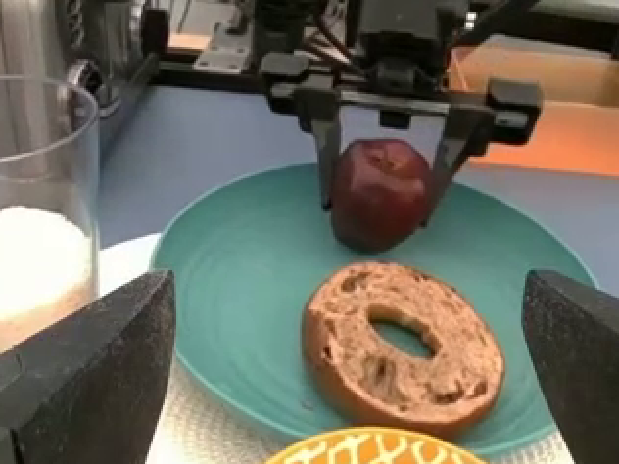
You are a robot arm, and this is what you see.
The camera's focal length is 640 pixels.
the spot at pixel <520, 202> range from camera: 52.2 centimeters
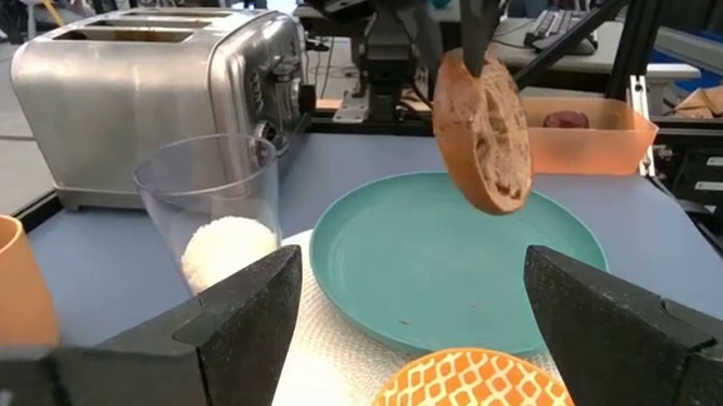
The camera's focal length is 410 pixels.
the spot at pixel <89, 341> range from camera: 32.5 centimeters
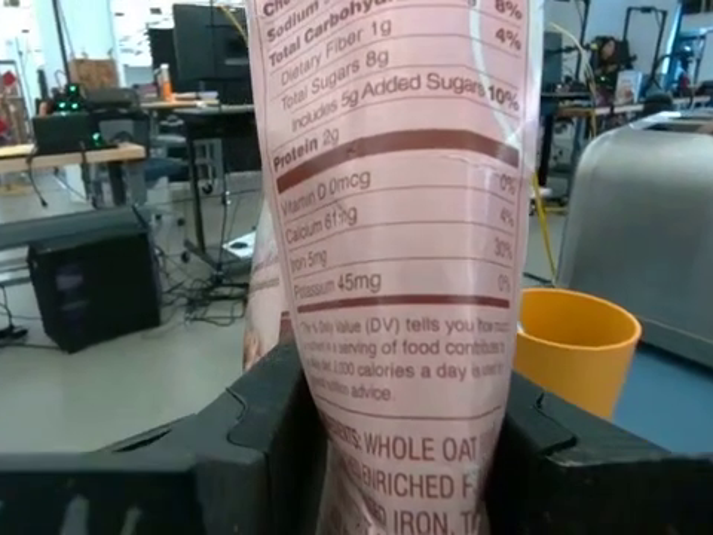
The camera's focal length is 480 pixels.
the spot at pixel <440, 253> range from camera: 6.9 centimeters
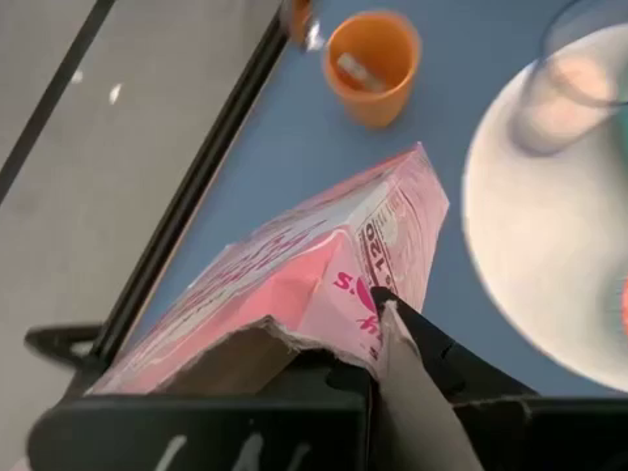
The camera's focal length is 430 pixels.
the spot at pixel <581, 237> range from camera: 41.1 centimeters
